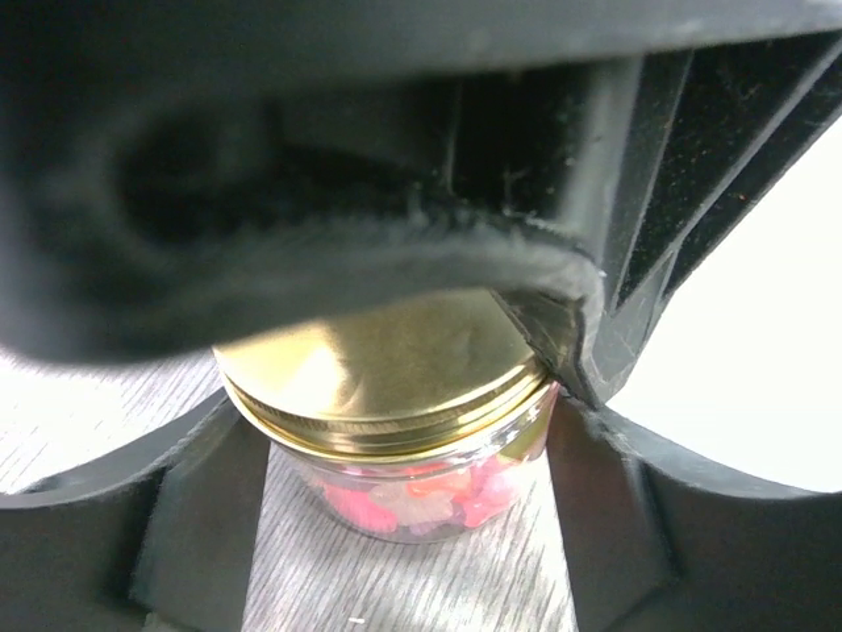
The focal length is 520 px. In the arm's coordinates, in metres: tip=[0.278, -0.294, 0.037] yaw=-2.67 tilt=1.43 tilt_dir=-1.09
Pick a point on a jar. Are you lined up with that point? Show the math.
Jar: at (408, 408)
Going straight down, the gripper lands at: (413, 415)
Error right in the image ≈ 0.001 m
Error up in the image ≈ -0.029 m
Image right, in the arm's axes = (cos(yaw), sin(yaw)) = (cos(-2.67), sin(-2.67)) = (-0.891, -0.454)
Image up, in the arm's axes = (-sin(yaw), cos(yaw)) = (0.454, -0.891)
Move = error right * image right + error up * image up = 0.001 * (-0.891, -0.454) + (-0.029) * (0.454, -0.891) = (-0.014, 0.025) m
New position = tip + move = (0.278, -0.294) + (-0.014, 0.025) = (0.264, -0.269) m
Length of the move = sqrt((-0.014)^2 + 0.025^2) = 0.029 m
Lined up (within 0.02 m)? 0.029 >= 0.02, so no
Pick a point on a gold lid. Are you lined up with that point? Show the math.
Gold lid: at (401, 378)
Going straight down, the gripper lands at: (413, 415)
Error right in the image ≈ 0.000 m
Error up in the image ≈ -0.022 m, after correcting for the viewing angle (in raw pixels, the point is above the landing spot)
Image right, in the arm's axes = (cos(yaw), sin(yaw)) = (cos(-2.67), sin(-2.67)) = (-0.891, -0.454)
Image up, in the arm's axes = (-sin(yaw), cos(yaw)) = (0.454, -0.891)
Move = error right * image right + error up * image up = 0.000 * (-0.891, -0.454) + (-0.022) * (0.454, -0.891) = (-0.010, 0.020) m
New position = tip + move = (0.278, -0.294) + (-0.010, 0.020) = (0.268, -0.274) m
Length of the move = sqrt((-0.010)^2 + 0.020^2) = 0.022 m
Lined up (within 0.02 m)? 0.022 >= 0.02, so no
